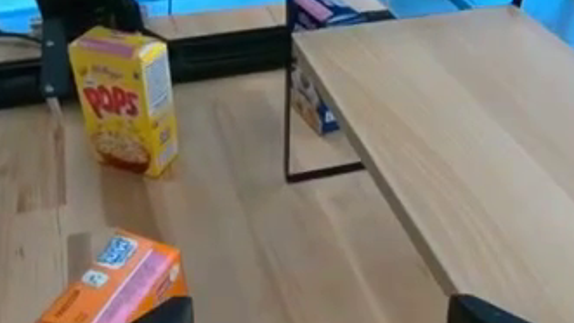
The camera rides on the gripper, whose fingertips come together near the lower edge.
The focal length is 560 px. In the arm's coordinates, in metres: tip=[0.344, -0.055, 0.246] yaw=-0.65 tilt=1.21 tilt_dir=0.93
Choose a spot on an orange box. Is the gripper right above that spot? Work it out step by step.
Orange box: pixel (134, 278)
Going straight down, the gripper lands: below the image
Error right in the image ≈ -0.084 m
Error up in the image ≈ 0.125 m
Image right, in the arm's axes = (cos(yaw), sin(yaw)) = (cos(-0.65), sin(-0.65)) = (0.796, -0.605)
Image up, in the arm's axes = (-sin(yaw), cos(yaw)) = (0.605, 0.796)
Move = error right × image right + error up × image up = -0.084 × (0.796, -0.605) + 0.125 × (0.605, 0.796) = (0.009, 0.150) m
Target = tip + move = (0.344, -0.055) + (0.009, 0.150) = (0.353, 0.095) m
Length of the move = √(0.009² + 0.150²) = 0.150 m
Lined up (within 0.02 m)? 0.150 ≥ 0.02, so no
